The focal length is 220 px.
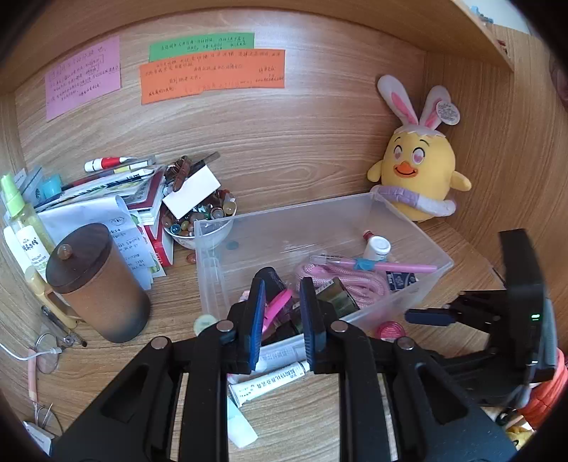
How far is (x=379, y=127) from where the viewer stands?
374 mm

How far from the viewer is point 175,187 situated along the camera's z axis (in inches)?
8.74

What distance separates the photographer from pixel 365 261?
0.736 feet

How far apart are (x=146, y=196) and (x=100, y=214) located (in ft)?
0.192

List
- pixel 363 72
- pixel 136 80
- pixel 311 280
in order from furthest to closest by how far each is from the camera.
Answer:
pixel 363 72, pixel 136 80, pixel 311 280

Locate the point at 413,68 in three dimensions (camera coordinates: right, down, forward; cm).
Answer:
(26.8, -33.7, 30.0)

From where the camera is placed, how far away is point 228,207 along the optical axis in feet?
0.955

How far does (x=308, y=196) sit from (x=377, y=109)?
226 millimetres

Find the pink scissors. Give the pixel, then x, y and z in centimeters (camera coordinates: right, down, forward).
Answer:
(275,307), at (-0.7, 6.4, 17.3)

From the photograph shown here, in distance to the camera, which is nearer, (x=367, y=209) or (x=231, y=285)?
(x=231, y=285)

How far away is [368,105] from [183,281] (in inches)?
16.71

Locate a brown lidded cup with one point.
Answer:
[96,281]

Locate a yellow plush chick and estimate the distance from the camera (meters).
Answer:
[419,178], 0.304 meters

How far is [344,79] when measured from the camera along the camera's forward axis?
11.56 inches

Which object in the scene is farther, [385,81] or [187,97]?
[385,81]

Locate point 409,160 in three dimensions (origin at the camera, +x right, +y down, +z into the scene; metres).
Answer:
(0.213, -0.119, 0.313)

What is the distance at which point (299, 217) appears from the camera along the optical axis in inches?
10.94

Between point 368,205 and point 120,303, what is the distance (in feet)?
1.131

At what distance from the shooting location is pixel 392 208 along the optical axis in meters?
0.275

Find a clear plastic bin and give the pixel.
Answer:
(419, 231)

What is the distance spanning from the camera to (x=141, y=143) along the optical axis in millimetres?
250
